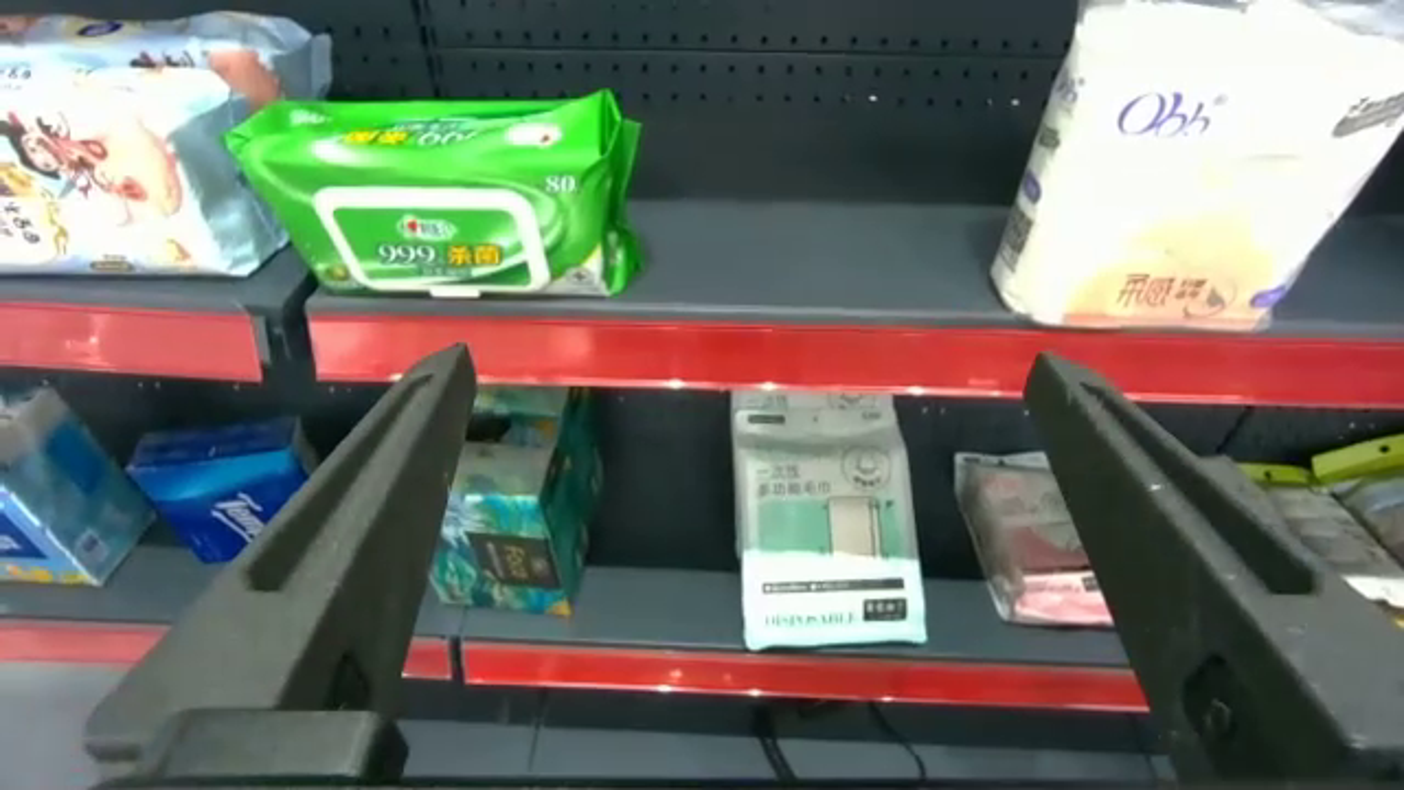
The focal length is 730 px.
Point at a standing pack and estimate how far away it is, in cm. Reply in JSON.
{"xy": [1196, 152], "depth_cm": 34.8}
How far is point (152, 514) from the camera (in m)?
0.753
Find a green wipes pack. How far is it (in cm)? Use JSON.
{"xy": [450, 196], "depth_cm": 36.4}
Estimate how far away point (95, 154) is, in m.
0.380
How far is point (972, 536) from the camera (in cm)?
77.2
